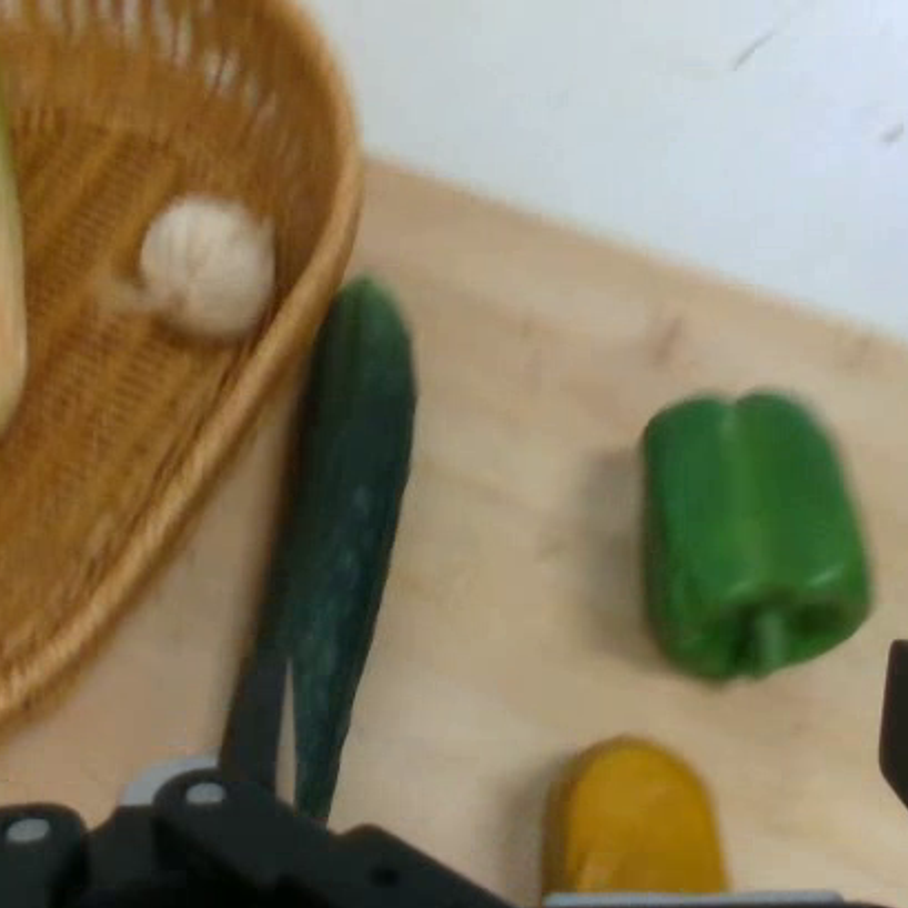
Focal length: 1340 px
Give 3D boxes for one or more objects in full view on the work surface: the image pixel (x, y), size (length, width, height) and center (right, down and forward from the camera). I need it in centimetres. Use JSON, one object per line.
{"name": "green bell pepper", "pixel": [755, 560], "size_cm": [7.8, 6.0, 6.3], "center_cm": [8.7, 3.1, 43.4]}

